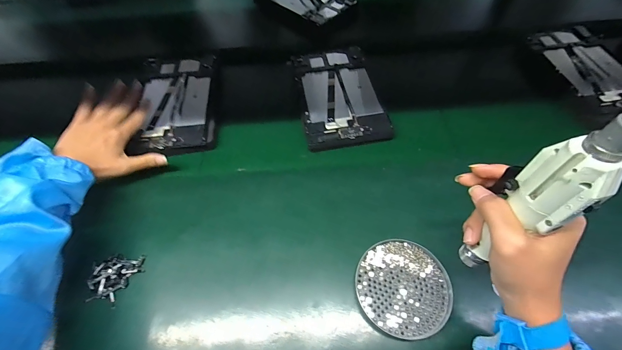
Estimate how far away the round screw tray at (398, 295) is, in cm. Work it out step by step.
Opposite edges: (404, 239), (404, 340)
Real span: about 12.7 cm
Span in pixels = 340 - 239 = 101 px
Focal length: about 280 px
Depth = focal length * real span / span in pixels = 280 * 12.7 / 101 = 35.2 cm
